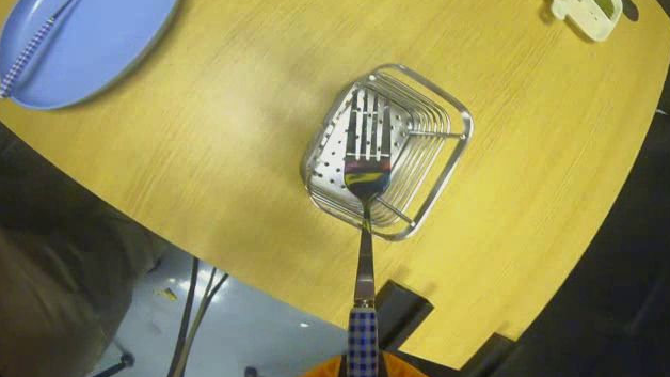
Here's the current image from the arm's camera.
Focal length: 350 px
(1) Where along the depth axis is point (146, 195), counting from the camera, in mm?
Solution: Estimated at 284 millimetres.
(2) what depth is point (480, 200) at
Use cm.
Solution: Point (480, 200) sits about 32.7 centimetres away.
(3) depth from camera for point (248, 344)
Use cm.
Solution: About 111.4 centimetres.
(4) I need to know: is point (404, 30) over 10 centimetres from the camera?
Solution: yes
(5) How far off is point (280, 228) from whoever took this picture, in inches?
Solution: Approximately 11.9 inches.
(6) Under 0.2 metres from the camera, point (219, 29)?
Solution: no
